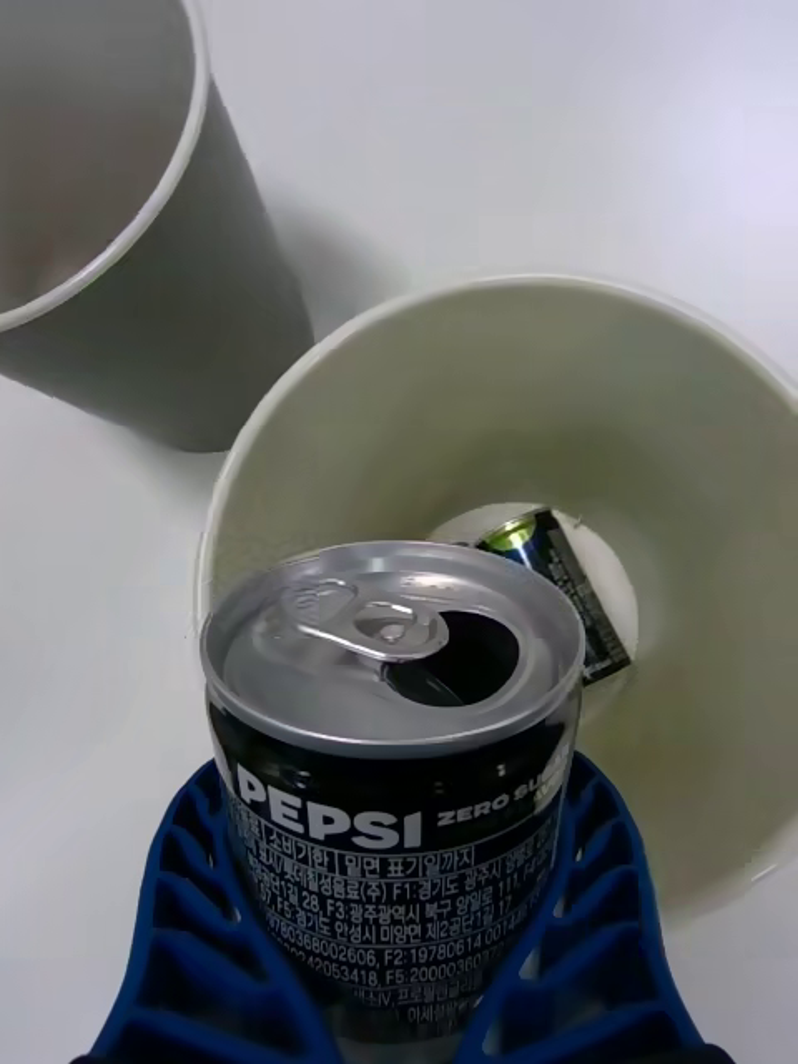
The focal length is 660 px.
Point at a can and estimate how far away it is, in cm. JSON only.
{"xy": [539, 541], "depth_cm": 36.2}
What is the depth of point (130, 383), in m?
0.341
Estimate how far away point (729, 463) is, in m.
0.247
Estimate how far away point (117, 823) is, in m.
0.435
